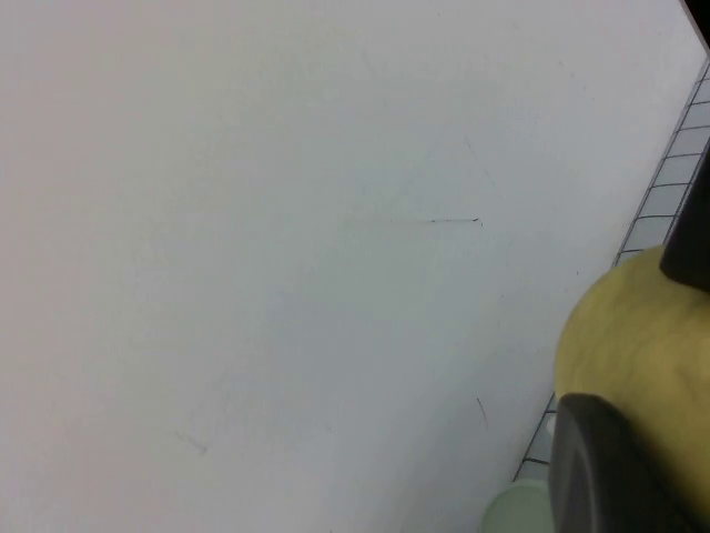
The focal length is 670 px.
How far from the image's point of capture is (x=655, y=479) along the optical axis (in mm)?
85

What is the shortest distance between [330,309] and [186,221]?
6.8 centimetres

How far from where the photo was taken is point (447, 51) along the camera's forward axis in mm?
289

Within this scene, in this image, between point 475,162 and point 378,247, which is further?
point 475,162

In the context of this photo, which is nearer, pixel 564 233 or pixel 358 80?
pixel 358 80

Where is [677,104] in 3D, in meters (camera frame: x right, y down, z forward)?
(0.217, -0.114, 0.462)

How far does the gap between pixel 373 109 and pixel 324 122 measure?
2.6 centimetres

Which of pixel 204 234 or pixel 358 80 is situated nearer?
pixel 204 234

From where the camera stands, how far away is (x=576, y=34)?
1.184 feet

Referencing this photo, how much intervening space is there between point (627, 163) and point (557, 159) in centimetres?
8.4

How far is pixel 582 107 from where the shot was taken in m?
0.373

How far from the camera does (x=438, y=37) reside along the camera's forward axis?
0.285 metres

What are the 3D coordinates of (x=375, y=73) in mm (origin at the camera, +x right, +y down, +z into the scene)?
(7, -77, 261)

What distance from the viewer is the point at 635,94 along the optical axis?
16.40 inches

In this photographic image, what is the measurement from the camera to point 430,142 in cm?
28.7

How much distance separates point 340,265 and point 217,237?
5.4 cm

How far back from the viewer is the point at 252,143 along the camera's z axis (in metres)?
0.225

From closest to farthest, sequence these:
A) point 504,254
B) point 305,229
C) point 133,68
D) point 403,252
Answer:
point 133,68
point 305,229
point 403,252
point 504,254

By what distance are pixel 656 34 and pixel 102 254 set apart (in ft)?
1.248

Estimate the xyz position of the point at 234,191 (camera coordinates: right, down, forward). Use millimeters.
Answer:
(-40, -27, 222)

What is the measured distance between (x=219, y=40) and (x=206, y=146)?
3.3 centimetres

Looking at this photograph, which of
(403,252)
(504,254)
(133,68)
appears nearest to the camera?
(133,68)

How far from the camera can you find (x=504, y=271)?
13.11 inches
